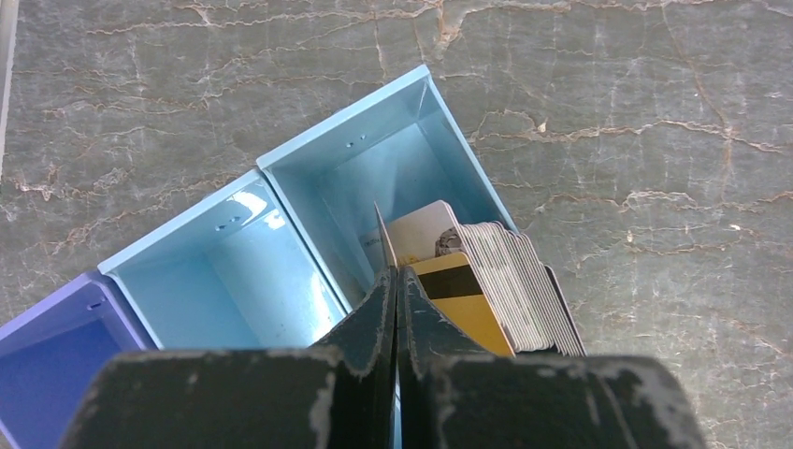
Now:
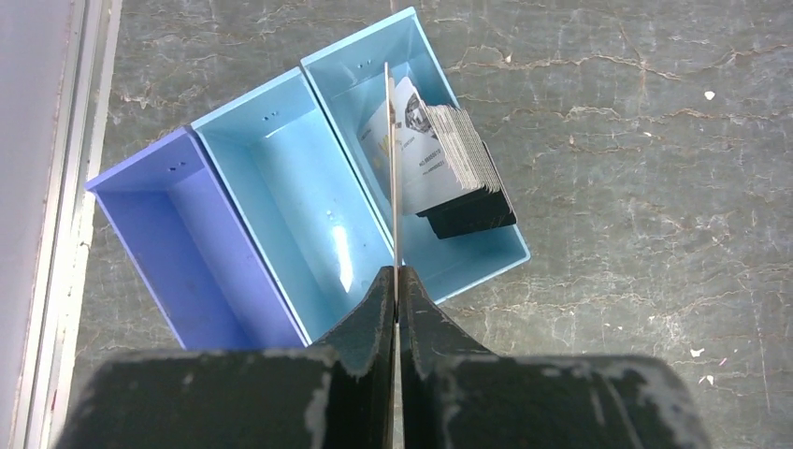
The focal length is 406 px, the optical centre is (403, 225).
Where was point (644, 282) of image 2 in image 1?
[732, 427]
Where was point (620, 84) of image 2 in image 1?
[696, 160]
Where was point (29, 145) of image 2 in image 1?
out of view
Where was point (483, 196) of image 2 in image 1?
hidden
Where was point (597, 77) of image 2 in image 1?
[664, 150]
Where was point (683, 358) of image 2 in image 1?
out of view
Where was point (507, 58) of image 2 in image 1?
[540, 126]
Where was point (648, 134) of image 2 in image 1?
[736, 227]
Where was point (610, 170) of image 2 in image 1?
[682, 277]
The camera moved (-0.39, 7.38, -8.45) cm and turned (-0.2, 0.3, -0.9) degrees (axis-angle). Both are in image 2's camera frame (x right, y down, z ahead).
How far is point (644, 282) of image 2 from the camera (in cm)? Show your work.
In image 1: (732, 427)
Lens distortion: small
With the camera's turn undone = (732, 427) rotated by (0.2, -0.3, 0.9) degrees = (725, 429)
Shift in y = 429 - 282 = 147 px
Pixels from centre = 429 - 225 = 204 px
Depth = (focal length × move down - pixels from centre × move ahead) / shift = (406 × 7.38 - 204 × (-8.45)) / 147 = (2996.28 - (-1723.8)) / 147 = 4720.08 / 147 = 32.1 cm
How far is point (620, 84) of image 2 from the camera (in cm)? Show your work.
In image 1: (696, 160)
Lens distortion: small
With the camera's turn undone = (696, 160) rotated by (0.2, -0.3, 0.9) degrees = (694, 163)
Shift in y = 163 - 84 = 79 px
Pixels from centre = 163 - 225 = -62 px
Depth = (focal length × move down - pixels from centre × move ahead) / shift = (406 × 7.38 - (-62) × (-8.45)) / 79 = (2996.28 - 523.9) / 79 = 2472.38 / 79 = 31.3 cm
